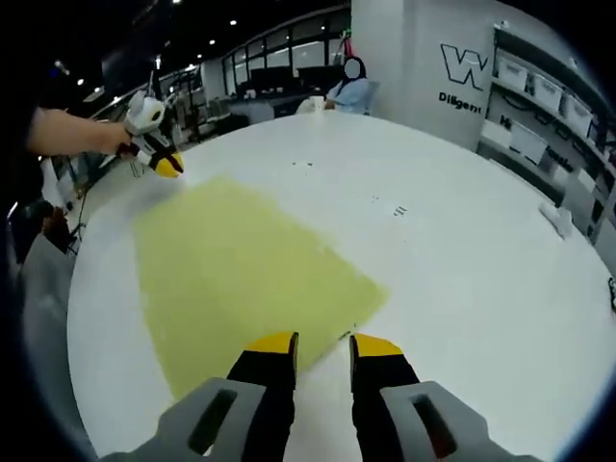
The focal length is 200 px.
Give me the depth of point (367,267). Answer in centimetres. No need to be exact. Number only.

21

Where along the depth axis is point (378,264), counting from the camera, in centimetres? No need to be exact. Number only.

21

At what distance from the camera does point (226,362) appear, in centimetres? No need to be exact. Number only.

13

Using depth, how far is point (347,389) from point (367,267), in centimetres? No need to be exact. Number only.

12

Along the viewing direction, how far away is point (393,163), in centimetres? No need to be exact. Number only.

40

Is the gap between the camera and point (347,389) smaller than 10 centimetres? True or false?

False

